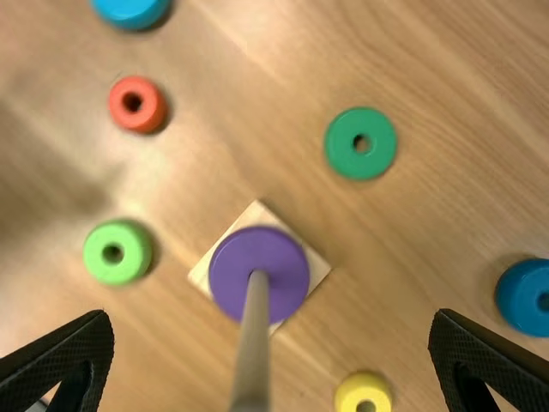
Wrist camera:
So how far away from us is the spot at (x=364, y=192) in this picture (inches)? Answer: 11.2
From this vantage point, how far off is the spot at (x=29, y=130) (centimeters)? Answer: 27.4
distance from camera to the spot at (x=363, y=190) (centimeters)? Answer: 28.5
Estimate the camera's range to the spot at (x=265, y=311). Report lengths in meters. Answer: 0.179
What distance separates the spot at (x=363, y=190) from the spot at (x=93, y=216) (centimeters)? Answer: 23.1
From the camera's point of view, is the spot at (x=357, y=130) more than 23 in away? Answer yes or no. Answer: no
